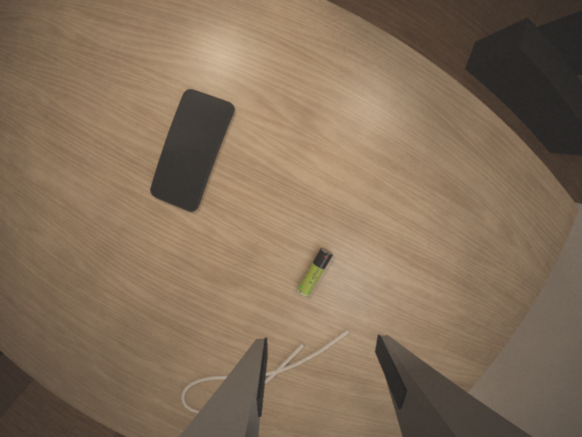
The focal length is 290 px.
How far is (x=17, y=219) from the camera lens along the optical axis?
346 millimetres

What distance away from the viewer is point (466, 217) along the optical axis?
368mm

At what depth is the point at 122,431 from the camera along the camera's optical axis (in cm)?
46.0

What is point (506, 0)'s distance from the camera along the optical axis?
95.0cm

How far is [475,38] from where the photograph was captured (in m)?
1.016

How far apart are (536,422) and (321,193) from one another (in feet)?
1.760

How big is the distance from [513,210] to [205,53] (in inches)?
19.87

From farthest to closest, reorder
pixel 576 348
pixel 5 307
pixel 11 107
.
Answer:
pixel 5 307, pixel 11 107, pixel 576 348

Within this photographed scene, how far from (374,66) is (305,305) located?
0.329m

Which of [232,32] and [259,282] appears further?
[259,282]

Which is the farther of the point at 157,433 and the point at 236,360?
the point at 157,433

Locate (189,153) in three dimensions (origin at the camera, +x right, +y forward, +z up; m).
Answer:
(-0.123, 0.330, 0.079)

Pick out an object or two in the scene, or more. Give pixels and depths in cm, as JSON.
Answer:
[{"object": "phone", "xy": [191, 149], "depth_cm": 32.9}, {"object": "battery", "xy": [315, 271], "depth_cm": 35.9}]

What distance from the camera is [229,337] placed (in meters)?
0.398

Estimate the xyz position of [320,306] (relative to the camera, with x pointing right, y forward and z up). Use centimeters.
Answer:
(4.1, 39.0, -12.2)

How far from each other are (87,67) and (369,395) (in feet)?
2.277

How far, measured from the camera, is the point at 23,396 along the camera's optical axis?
883 mm

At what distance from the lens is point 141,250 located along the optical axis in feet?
1.195
